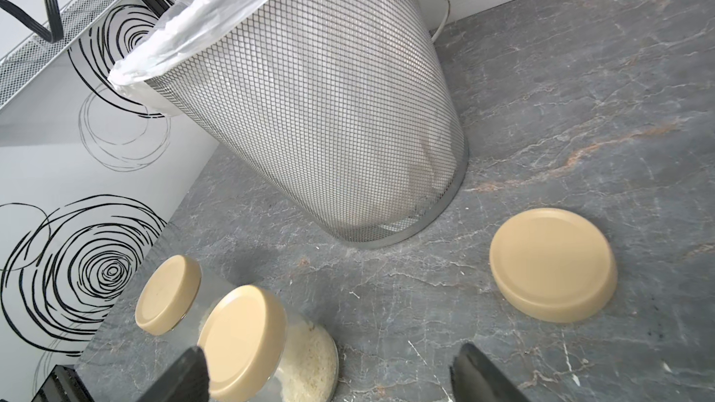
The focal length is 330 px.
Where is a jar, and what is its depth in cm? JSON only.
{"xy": [270, 353], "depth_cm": 25.2}
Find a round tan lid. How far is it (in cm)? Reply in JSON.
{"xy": [165, 300], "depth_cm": 35.8}
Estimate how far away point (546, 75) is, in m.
0.38
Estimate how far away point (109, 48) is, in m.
0.76
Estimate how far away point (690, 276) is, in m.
0.22
